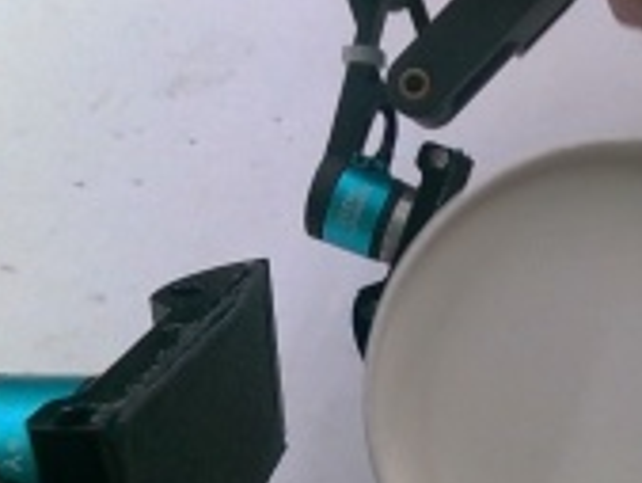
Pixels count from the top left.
The direct distance between the surface at (13, 328) and the surface at (165, 393) works out to 7.9 inches.
The direct distance between the surface at (115, 386) and the surface at (241, 336) works out to 0.7 inches.
The direct distance between the surface at (552, 58) and the surface at (104, 203) works out to 7.8 inches.
The distance between the lens and the surface at (552, 58) is 14.4 inches.
